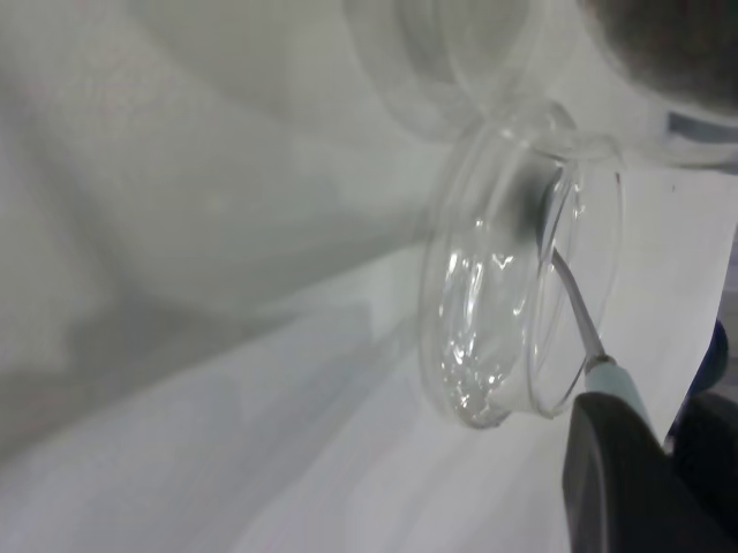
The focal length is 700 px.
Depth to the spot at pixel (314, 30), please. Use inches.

4.9 in

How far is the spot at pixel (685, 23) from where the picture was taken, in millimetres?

116 mm

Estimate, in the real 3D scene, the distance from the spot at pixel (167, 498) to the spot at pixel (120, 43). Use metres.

0.069 m

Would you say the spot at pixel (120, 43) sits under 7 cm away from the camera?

no

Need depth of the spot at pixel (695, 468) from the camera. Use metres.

0.107 m

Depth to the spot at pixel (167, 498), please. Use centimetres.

11.4 cm

